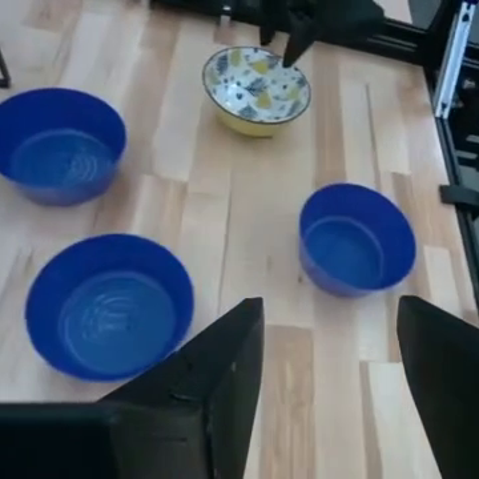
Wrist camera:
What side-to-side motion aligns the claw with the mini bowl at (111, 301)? 16.9 cm left
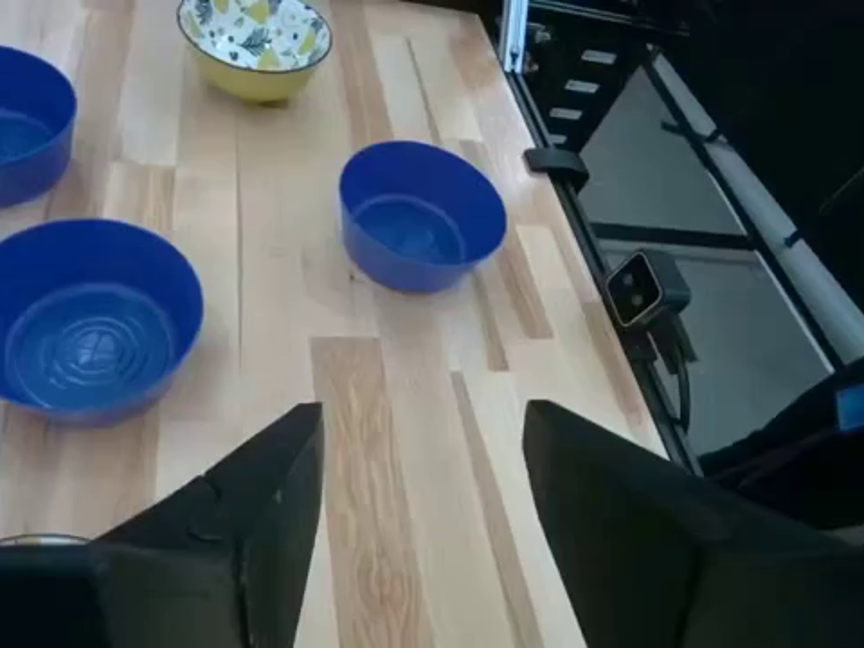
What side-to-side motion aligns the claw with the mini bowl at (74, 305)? 18.8 cm left
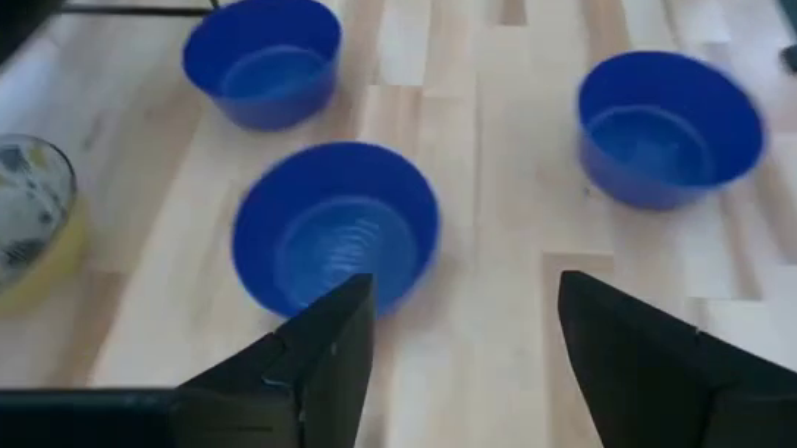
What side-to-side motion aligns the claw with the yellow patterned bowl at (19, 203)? 29.0 cm left
